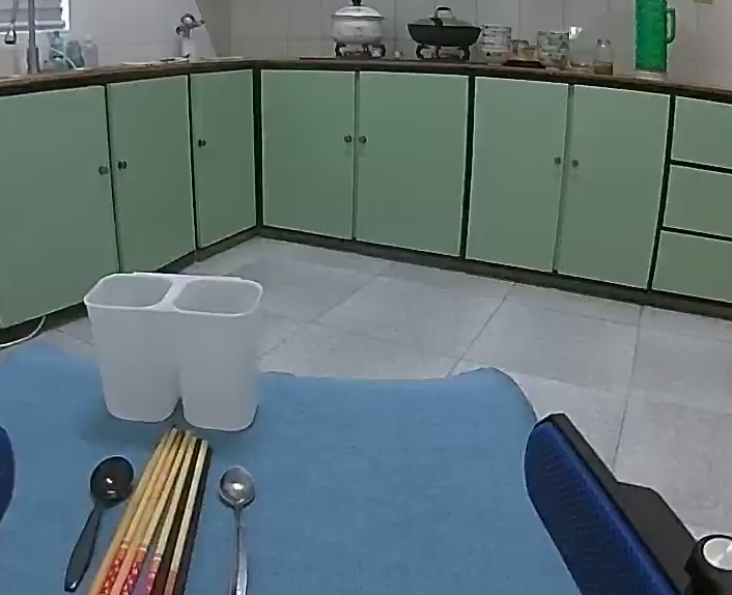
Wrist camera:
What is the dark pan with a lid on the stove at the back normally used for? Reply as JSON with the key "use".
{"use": "cooking food"}

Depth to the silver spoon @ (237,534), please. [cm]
43.1

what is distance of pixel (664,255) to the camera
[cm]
209.3

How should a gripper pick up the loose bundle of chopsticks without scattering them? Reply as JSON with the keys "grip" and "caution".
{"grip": "close gently across the middle of the sticks", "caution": "lift slowly so that none roll or slip out"}

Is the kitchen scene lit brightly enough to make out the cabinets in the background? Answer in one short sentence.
Yes, the lighting is bright enough to see the cabinets clearly.

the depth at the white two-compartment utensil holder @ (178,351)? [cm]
52.1

